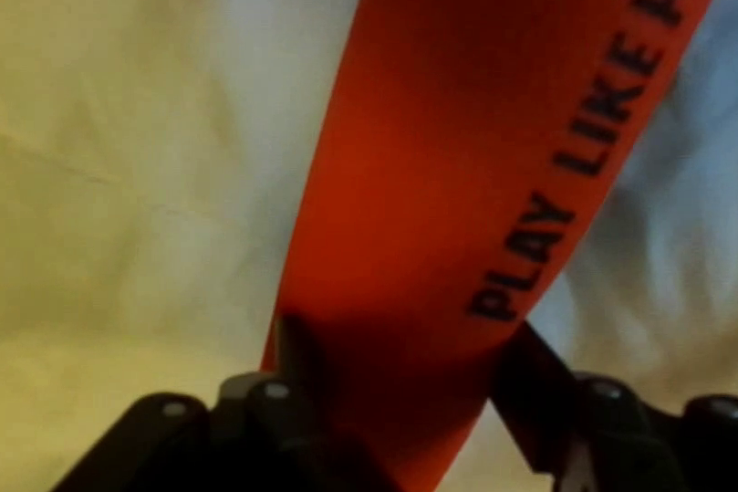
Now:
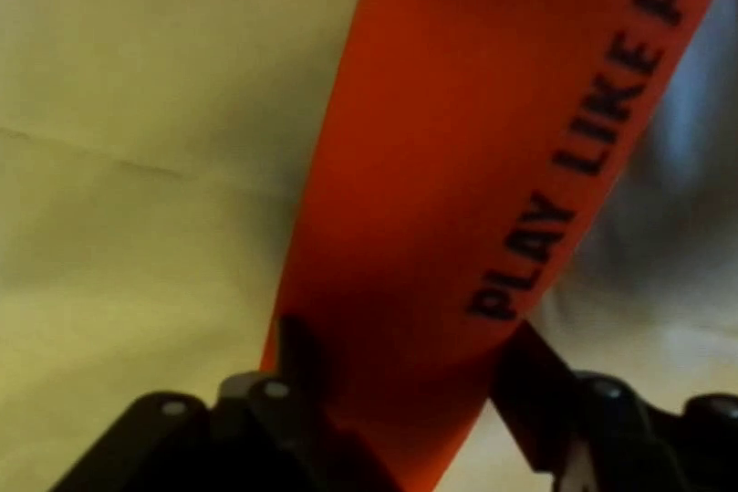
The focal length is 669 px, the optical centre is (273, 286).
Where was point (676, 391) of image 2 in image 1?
out of view
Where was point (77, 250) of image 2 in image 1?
[210, 317]
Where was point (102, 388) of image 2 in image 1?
hidden
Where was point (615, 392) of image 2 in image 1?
on the gripper
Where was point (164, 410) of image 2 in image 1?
on the gripper
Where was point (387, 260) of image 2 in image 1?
moved
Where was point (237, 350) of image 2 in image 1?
hidden
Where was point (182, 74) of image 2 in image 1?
hidden
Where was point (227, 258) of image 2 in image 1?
hidden
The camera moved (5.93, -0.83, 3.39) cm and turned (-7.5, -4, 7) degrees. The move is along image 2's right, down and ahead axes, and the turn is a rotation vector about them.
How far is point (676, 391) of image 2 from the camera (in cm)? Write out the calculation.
Same point in image 1: out of view, so can't triangulate
Depth ≈ 20.2 cm
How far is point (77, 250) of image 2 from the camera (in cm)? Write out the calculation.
Same point in image 1: (210, 317)
Lens distortion: small
Without the rotation = (210, 317) rotated by (7.5, 4, -7) degrees = (256, 234)
Parallax in x = 256 - 77 = 179 px
Pixels from centre = 256 - 273 = -17 px
Depth = (focal length · move right - pixels from centre · move ahead) / parallax = (669 · 5.93 - (-17) · 3.39) / 179 = (3967.17 - (-57.63)) / 179 = 4024.8 / 179 = 22.5 cm
